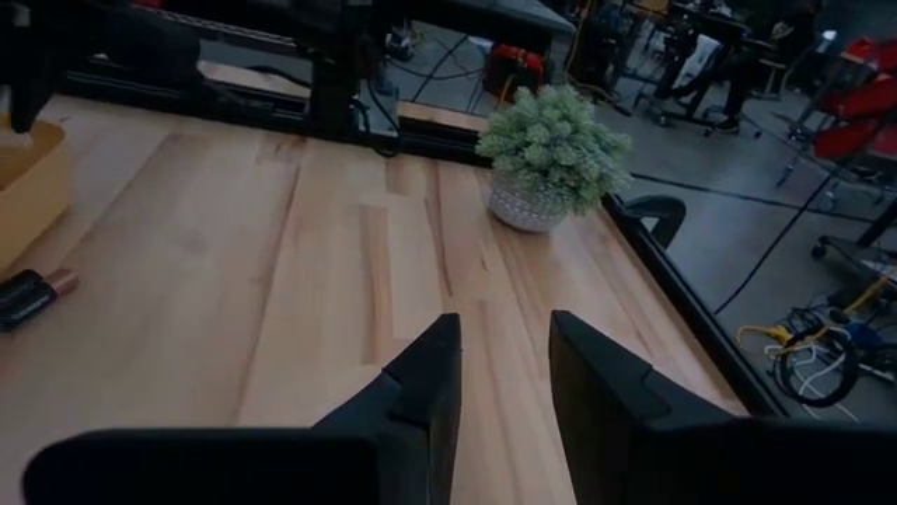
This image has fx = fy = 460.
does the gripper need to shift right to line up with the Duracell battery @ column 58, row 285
no
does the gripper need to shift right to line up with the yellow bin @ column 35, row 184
no
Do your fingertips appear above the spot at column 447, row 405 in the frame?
yes
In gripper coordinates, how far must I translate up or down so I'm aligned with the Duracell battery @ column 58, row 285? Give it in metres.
down 0.064
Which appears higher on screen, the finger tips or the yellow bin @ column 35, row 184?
the yellow bin @ column 35, row 184
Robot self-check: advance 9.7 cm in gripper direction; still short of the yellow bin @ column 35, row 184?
yes
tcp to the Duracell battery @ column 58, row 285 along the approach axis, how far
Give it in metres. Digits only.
0.165
